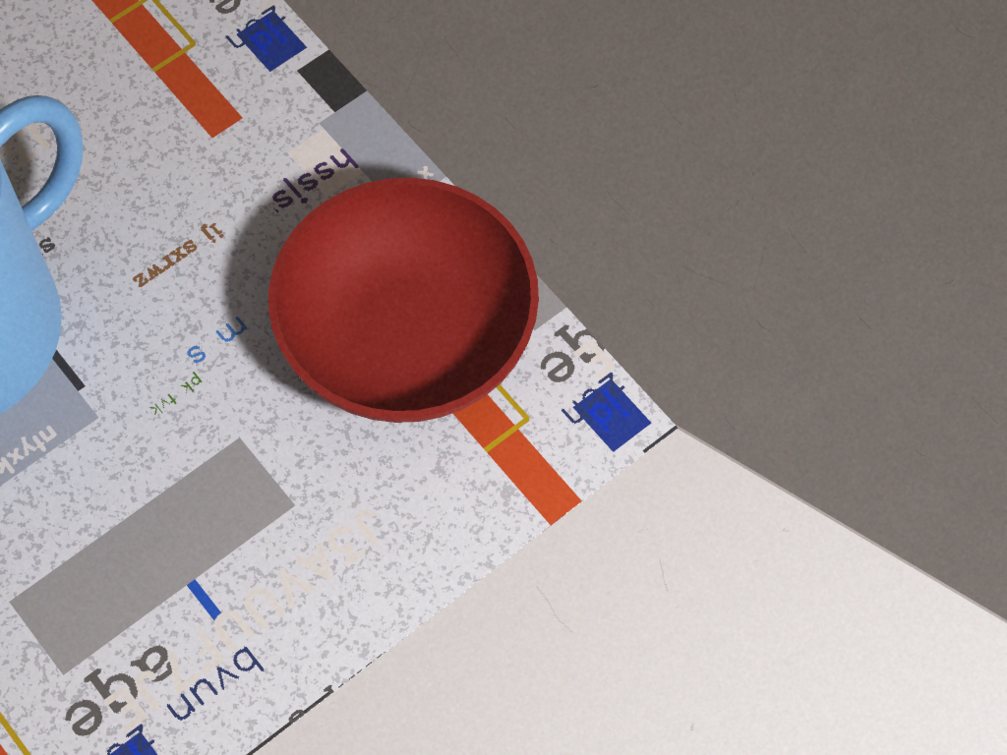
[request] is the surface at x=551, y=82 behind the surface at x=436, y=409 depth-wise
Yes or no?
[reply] yes
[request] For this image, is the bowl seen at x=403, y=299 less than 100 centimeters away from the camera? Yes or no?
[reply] yes
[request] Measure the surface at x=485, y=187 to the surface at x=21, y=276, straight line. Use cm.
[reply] approx. 118.2 centimeters
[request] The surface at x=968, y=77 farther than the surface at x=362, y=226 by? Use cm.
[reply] approx. 115.4 centimeters
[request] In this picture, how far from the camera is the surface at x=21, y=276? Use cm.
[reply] approx. 70.8 centimeters
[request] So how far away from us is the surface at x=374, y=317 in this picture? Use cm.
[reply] approx. 76.6 centimeters
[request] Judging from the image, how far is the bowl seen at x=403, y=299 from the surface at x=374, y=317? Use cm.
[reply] approx. 1.4 centimeters
